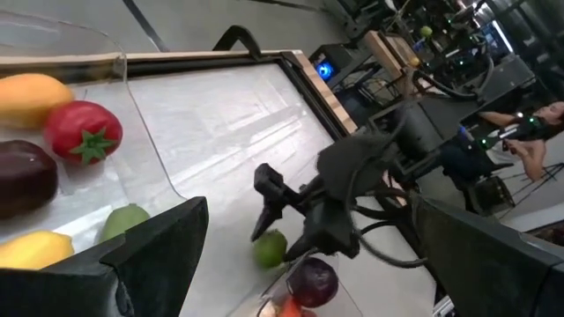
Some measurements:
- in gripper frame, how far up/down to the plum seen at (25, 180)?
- The up/down offset of the plum seen at (25, 180) from the tool axis, in the gripper's frame, is 4.0 centimeters down.
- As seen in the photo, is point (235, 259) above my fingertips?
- Nope.
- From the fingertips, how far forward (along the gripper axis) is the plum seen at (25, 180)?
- The fingertips would draw level with the plum seen at (25, 180) after a forward move of 12.0 centimeters.
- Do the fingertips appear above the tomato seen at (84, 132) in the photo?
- Nope.
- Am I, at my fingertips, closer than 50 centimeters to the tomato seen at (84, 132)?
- Yep
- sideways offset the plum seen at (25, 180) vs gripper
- I need to move sideways to line up with the plum seen at (25, 180), and the move is 22.7 centimeters to the left.
